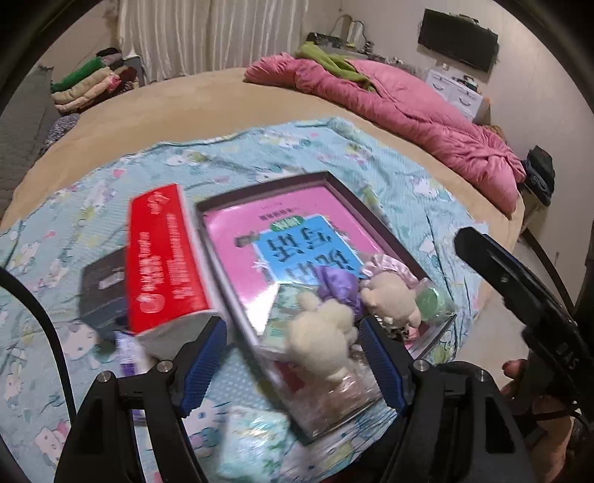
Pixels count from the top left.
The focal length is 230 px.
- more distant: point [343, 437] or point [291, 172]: point [291, 172]
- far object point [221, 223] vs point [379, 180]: point [379, 180]
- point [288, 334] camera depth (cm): 15.2
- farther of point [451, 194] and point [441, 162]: point [441, 162]
